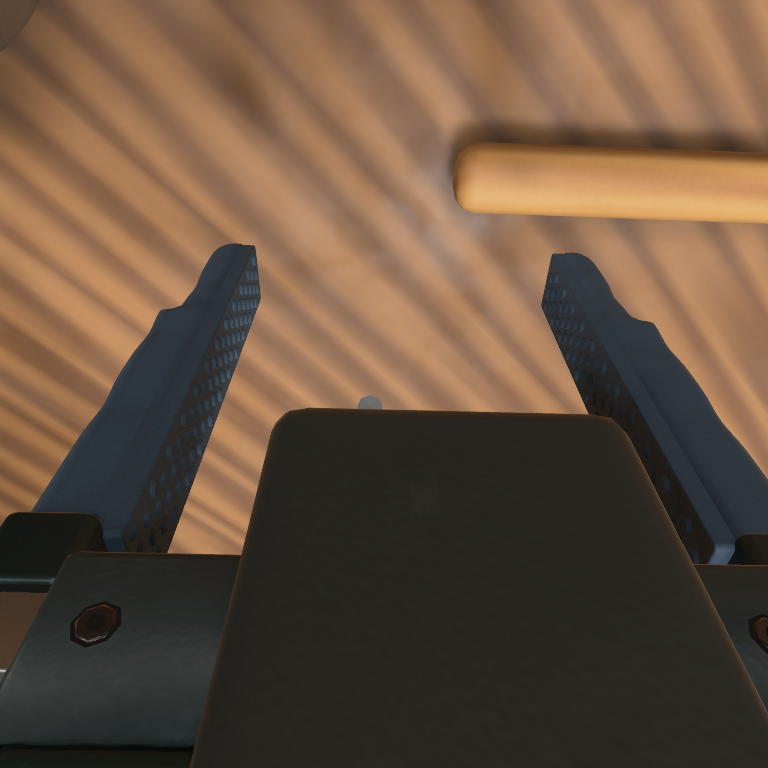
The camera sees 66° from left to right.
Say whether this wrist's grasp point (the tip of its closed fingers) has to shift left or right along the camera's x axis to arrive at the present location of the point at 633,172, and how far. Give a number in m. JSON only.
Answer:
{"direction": "right", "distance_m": 0.085}

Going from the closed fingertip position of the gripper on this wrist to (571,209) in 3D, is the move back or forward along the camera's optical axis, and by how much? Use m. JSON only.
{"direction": "forward", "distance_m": 0.054}

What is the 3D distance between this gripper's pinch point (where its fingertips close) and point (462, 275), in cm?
10.1

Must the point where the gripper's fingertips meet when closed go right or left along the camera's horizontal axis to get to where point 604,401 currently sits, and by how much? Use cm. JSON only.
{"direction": "right", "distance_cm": 4.0}

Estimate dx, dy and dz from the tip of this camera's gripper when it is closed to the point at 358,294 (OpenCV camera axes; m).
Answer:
(-0.017, -0.010, 0.101)

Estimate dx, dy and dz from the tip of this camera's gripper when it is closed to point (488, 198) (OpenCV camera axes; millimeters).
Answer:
(33, -38, 51)

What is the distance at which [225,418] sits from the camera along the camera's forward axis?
311mm

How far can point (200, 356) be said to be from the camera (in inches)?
4.53

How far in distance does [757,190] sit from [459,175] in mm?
109

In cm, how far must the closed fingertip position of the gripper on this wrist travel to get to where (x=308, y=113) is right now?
9.8

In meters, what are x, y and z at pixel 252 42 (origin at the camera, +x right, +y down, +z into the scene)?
(-0.047, -0.122, 0.208)

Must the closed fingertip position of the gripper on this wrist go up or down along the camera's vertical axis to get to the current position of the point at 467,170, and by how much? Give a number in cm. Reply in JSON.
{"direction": "up", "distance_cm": 4.7}

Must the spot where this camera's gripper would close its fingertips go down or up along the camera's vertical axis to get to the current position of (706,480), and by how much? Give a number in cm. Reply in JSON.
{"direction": "down", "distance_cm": 4.5}

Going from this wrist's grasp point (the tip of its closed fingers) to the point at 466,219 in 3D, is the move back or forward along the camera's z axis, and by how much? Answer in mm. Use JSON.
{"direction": "forward", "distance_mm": 80}

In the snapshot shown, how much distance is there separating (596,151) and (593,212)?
0.071 feet

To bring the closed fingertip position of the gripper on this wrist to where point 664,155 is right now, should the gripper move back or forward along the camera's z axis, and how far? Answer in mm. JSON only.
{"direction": "forward", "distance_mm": 48}

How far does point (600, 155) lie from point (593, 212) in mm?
20

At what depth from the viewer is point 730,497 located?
8.7cm

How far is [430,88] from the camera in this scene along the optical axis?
21.7 centimetres

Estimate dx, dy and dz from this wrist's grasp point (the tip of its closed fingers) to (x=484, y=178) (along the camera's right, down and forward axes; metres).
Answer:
(0.031, -0.044, 0.047)
